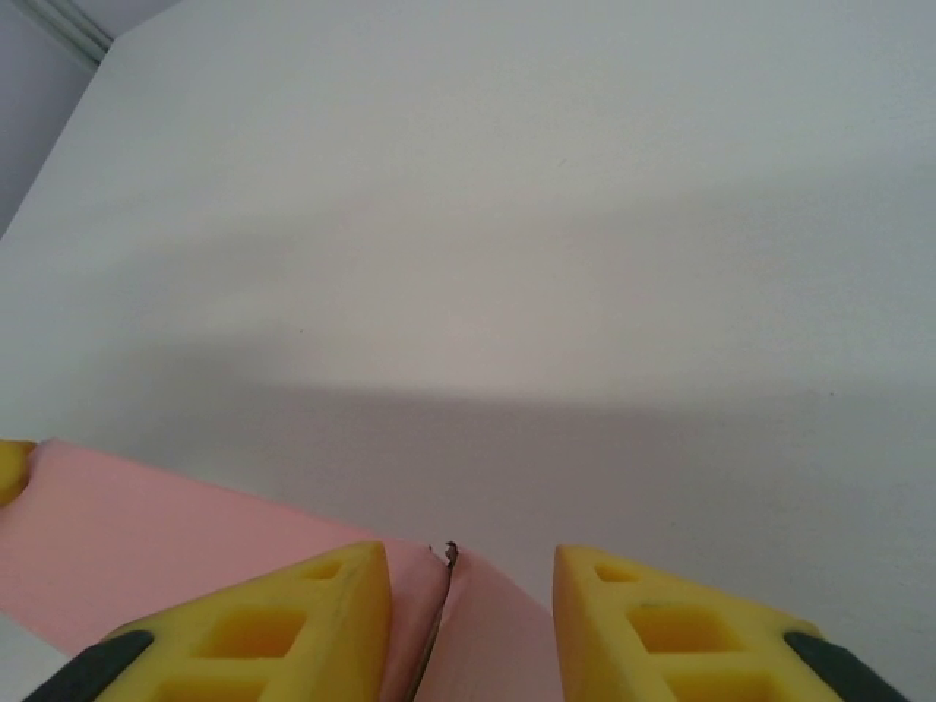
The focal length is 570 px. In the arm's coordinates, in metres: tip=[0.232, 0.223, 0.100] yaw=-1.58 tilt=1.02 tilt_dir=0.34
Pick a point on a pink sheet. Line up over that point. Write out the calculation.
Pink sheet: pixel (111, 540)
Where the gripper would land: (630, 597)
Gap right in the picture ≈ -0.098 m
Gap up in the picture ≈ 0.011 m
Picture right, in the arm's axes = (cos(yaw), sin(yaw)) = (cos(-1.58), sin(-1.58)) = (-0.009, -1.000)
Picture up, in the arm's axes = (-sin(yaw), cos(yaw)) = (1.000, -0.009)
Move = gap right × picture right + gap up × picture up = -0.098 × (-0.009, -1.000) + 0.011 × (1.000, -0.009) = (0.012, 0.098) m
Target = tip + move = (0.232, 0.223) + (0.012, 0.098) = (0.244, 0.321) m
Length of the move = √(0.012² + 0.098²) = 0.099 m
Lined up to begin with (within 0.02 m)? 0.099 ≥ 0.02, so no
